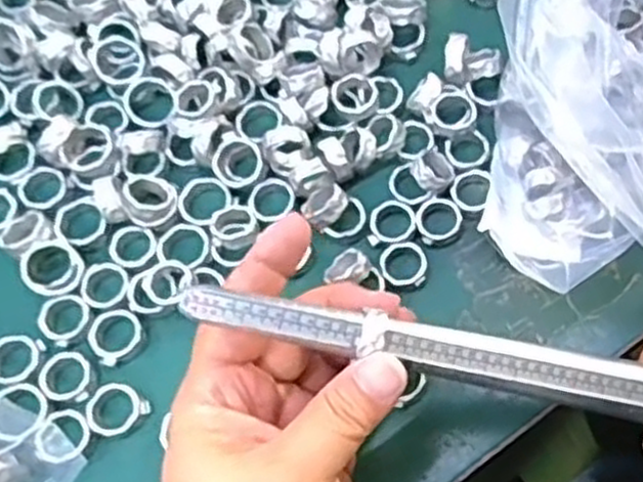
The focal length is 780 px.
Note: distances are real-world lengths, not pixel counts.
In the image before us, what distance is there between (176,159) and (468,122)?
0.136m

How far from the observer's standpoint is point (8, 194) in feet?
1.337

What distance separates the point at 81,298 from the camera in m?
0.376

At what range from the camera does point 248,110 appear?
397 mm

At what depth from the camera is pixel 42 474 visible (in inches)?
13.79

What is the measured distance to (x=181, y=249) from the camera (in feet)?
1.260

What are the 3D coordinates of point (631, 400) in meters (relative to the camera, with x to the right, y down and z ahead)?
(0.115, 0.060, 0.273)

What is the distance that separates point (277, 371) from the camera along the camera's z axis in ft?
0.948

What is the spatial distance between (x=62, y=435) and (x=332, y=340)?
0.147 m

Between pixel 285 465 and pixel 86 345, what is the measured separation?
0.491 feet

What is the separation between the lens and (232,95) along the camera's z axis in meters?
0.395

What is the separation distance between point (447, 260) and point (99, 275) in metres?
0.156

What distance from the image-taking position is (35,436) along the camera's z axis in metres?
0.355

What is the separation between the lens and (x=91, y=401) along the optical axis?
0.357 m

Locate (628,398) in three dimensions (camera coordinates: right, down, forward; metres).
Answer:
(0.114, 0.059, 0.273)

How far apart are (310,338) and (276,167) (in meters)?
0.132

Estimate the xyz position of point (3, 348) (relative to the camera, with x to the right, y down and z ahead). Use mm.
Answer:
(-129, 48, 377)
